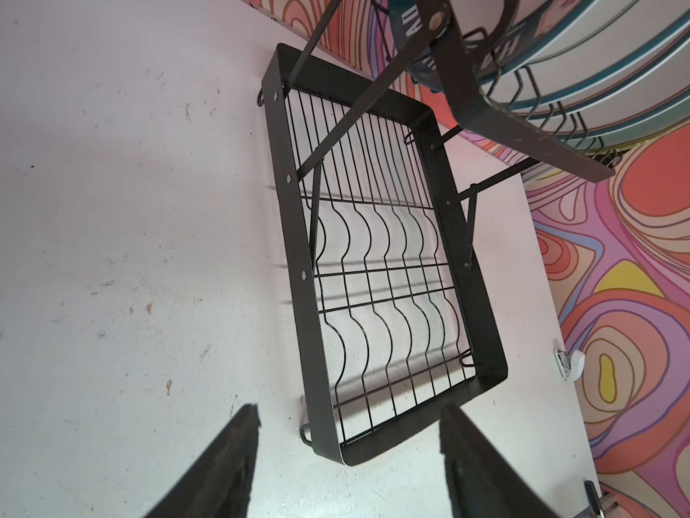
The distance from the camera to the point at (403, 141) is 50.2 cm.
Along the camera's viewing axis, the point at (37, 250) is 22.6 cm out.
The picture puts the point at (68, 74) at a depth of 26.9 cm.
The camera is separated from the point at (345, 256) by 35.8 cm.
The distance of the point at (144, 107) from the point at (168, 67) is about 6.0 cm.
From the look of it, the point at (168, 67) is 32.4 cm from the camera.
